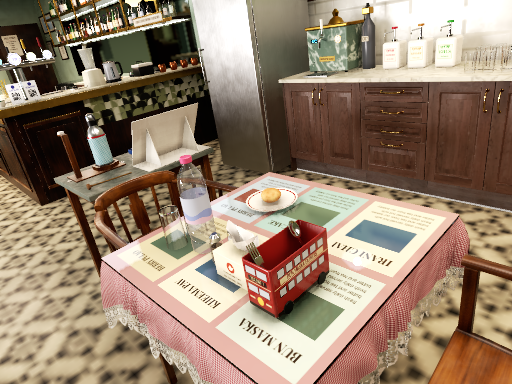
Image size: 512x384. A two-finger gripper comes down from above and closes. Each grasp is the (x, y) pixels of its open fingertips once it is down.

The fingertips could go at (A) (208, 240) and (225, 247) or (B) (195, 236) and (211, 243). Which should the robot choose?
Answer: A

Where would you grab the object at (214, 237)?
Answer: [[208, 245], [224, 242]]

